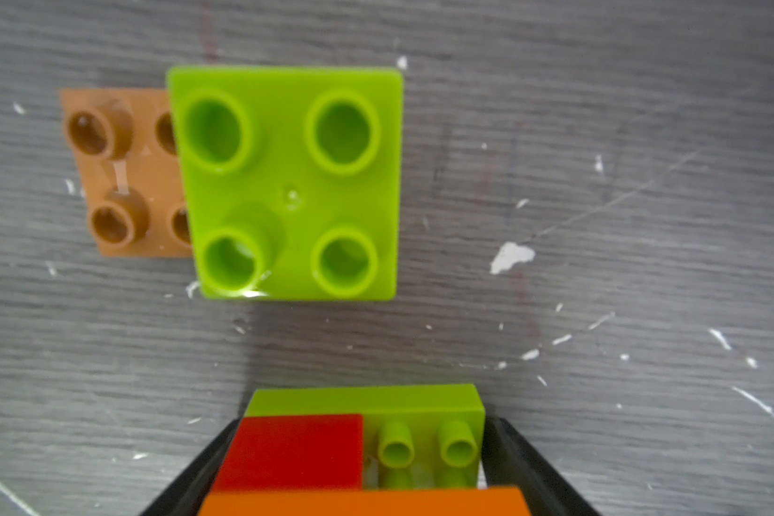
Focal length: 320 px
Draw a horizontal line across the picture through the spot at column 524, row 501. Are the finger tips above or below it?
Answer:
above
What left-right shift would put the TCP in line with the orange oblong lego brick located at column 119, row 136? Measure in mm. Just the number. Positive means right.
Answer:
-48
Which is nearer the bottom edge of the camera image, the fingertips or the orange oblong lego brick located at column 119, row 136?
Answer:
the fingertips
